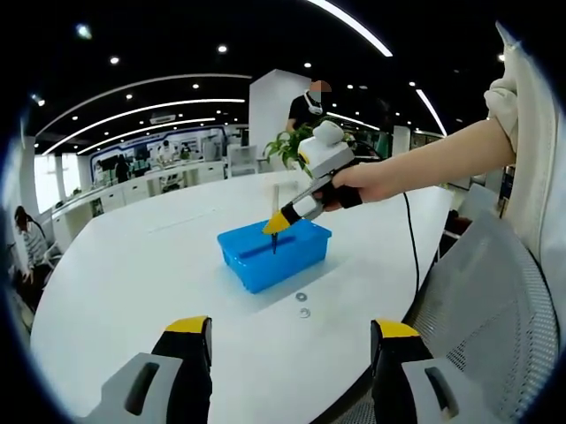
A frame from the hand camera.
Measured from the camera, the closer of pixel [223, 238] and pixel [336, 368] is pixel [336, 368].
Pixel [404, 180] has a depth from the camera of 221 millimetres.
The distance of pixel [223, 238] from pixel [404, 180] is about 302 millimetres.
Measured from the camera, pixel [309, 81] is 2672 millimetres away.
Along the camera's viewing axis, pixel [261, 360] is 162 millimetres out.
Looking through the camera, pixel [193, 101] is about 3406 millimetres away.
